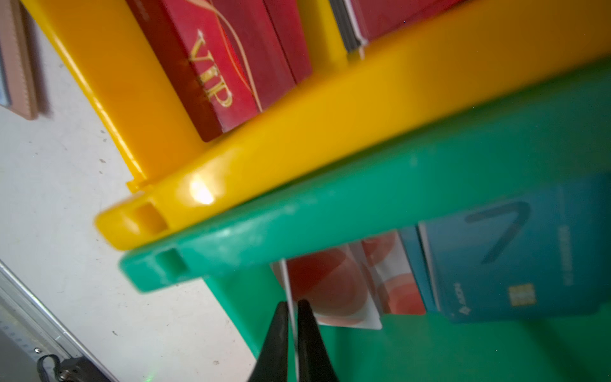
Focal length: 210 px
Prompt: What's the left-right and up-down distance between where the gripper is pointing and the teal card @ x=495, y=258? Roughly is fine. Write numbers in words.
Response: Eight centimetres to the right, three centimetres up

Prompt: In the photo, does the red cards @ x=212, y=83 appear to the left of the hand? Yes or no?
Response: Yes

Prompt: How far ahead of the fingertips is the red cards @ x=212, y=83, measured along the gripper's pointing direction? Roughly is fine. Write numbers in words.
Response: Four centimetres

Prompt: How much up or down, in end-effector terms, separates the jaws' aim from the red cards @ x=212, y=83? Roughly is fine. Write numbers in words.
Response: Eight centimetres up

